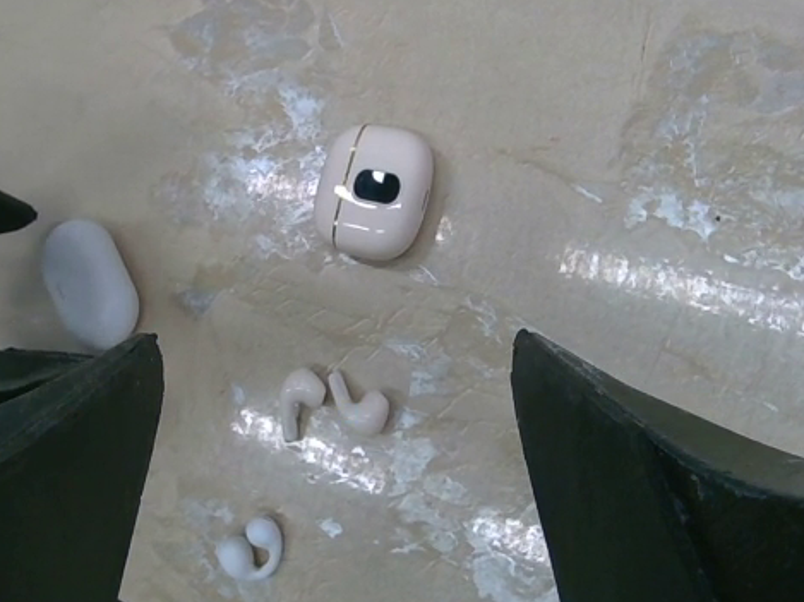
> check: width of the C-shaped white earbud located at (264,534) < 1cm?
nope
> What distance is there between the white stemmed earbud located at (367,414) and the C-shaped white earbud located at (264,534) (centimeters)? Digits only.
6.8
